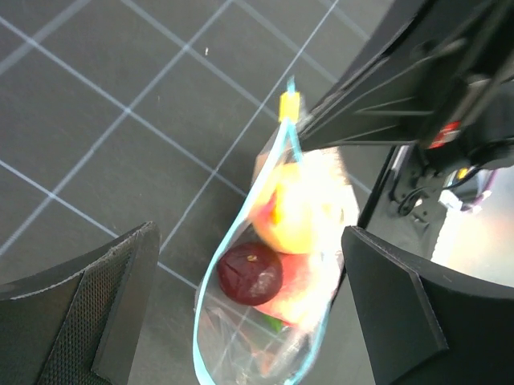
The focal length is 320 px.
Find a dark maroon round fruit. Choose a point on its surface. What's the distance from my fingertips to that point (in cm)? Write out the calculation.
Where the fingertips would meet: pixel (250, 232), depth ≈ 14.9 cm
Dark maroon round fruit: pixel (250, 276), depth ≈ 22.4 cm
Forward = object depth - fingertip depth = 22.4 - 14.9 = 7.5 cm
Right of the fingertips ≈ -0.1 cm
Down from the fingertips ≈ 4.0 cm
Distance = √(forward² + right² + down²) = √(7.5² + (-0.1)² + 4.0²) = 8.5 cm
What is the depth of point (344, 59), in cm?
43.7
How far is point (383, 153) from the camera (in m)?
0.430
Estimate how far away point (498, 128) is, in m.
0.324
